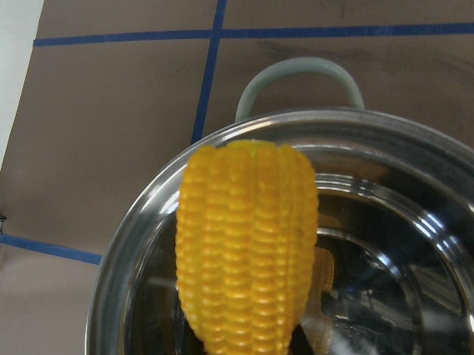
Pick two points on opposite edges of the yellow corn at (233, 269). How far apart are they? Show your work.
Actual span ≈ 4.5 cm
Opposite edges: (177, 266), (311, 274)
Apparent span = √((311 − 177)² + (274 − 266)²) = 134 px
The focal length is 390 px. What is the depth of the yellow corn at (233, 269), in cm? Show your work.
Distance from the camera = focal length × actual span / apparent span = 390 × 4.5 / 134 = 13.1 cm
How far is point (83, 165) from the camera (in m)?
0.405
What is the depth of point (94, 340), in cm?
22.4
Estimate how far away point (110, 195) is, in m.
0.388
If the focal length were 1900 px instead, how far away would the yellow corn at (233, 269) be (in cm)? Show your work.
Distance from the camera = focal length × actual span / apparent span = 1900 × 4.5 / 134 = 63.8 cm
